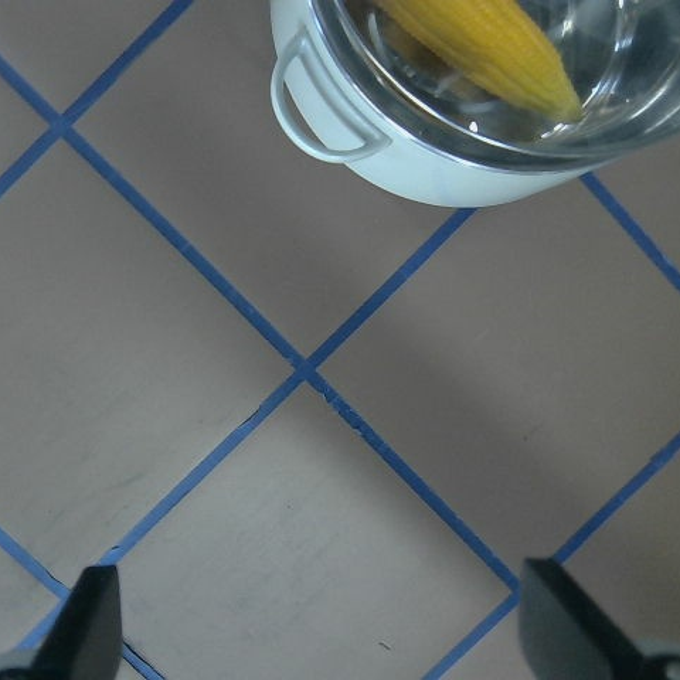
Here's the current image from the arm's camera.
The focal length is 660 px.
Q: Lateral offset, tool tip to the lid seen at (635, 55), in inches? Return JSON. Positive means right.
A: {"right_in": 8.2}
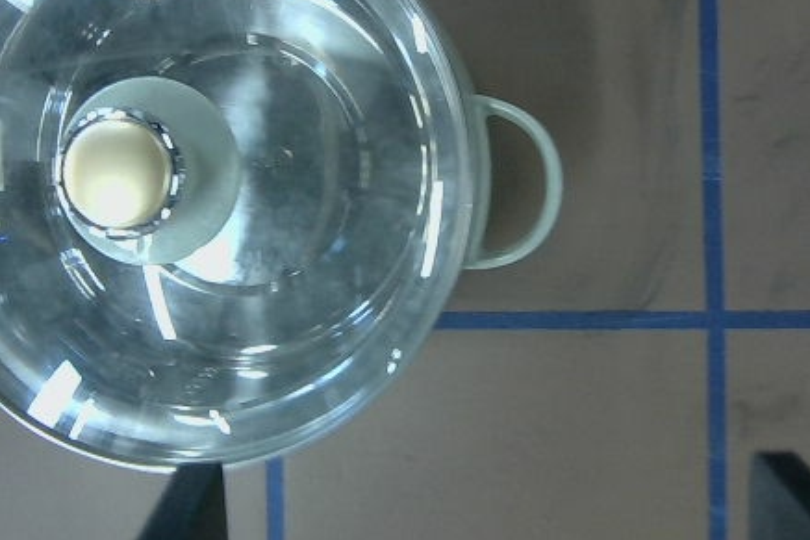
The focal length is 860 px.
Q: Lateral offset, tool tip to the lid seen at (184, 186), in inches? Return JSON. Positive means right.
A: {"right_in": -3.7}
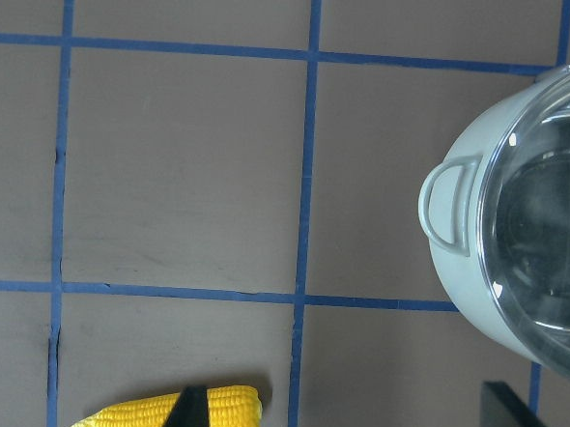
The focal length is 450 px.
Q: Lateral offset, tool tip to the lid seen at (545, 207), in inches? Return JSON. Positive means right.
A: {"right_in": 7.9}
